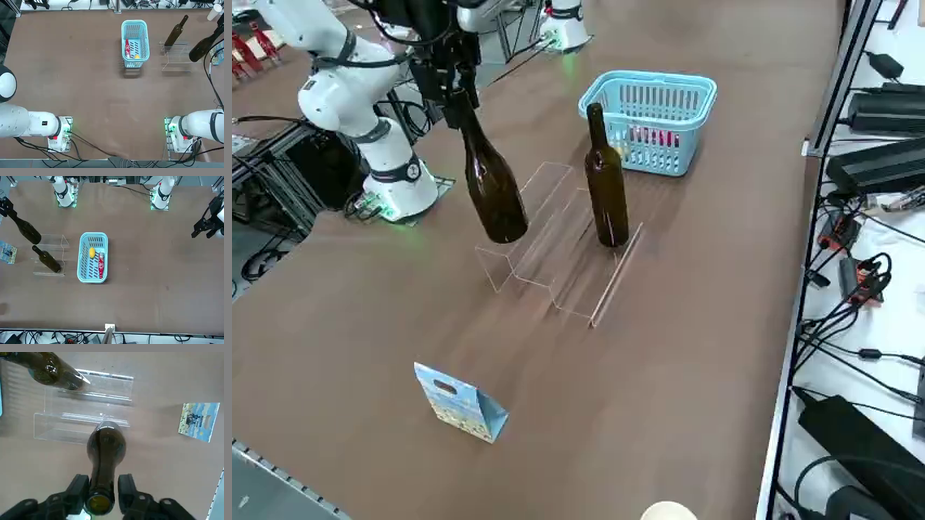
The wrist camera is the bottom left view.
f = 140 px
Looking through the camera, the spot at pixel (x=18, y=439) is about 56 centimeters away.
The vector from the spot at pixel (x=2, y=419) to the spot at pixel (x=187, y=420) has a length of 72 centimeters.
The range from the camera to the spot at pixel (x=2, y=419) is 54 centimeters.
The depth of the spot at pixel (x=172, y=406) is 54 centimeters.
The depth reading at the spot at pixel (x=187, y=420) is 51 centimeters.
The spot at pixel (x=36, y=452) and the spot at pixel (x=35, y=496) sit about 22 centimeters from each other.
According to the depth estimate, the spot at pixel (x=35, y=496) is 62 centimeters from the camera.
